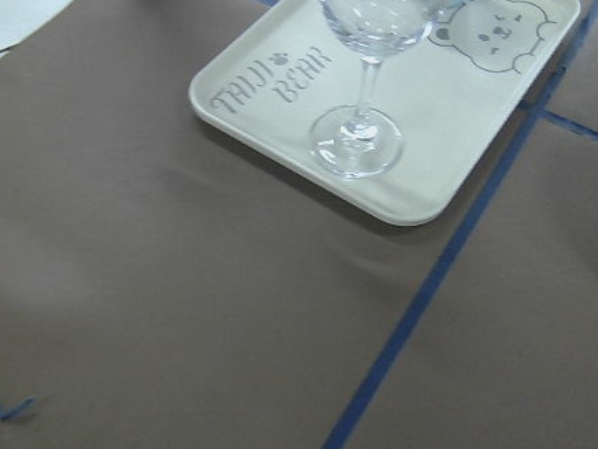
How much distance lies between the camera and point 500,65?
53.8 centimetres

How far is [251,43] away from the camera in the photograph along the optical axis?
53.8 centimetres

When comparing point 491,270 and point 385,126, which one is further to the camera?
point 385,126

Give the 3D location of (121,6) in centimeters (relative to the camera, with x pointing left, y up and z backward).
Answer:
(15.9, 19.5, -56.7)

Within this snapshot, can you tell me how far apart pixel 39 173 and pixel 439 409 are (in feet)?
1.05

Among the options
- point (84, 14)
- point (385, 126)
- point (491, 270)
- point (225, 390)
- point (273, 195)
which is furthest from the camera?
point (84, 14)

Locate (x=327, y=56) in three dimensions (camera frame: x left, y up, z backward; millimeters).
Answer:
(-24, 140, -537)

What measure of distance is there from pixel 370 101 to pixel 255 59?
11.4 centimetres

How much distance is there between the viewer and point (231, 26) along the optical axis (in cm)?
55.6

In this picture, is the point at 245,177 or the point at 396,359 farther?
the point at 245,177

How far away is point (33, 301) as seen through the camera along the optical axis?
0.40 metres

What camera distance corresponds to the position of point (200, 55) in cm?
53.4

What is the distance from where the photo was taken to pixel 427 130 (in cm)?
49.4

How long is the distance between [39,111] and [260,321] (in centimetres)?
25.2

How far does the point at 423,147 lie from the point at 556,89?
0.13 metres

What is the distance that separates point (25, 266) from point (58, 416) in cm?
10.8

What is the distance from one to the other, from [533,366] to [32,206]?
348 millimetres

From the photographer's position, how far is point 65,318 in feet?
1.29

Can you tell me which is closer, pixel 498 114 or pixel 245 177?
pixel 245 177

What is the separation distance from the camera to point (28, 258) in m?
0.42

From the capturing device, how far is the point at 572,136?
49.6 centimetres

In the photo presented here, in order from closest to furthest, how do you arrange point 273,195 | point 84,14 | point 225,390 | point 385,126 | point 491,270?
1. point 225,390
2. point 491,270
3. point 273,195
4. point 385,126
5. point 84,14

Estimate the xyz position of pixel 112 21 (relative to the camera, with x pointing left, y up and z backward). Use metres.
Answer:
(0.163, 0.178, -0.556)
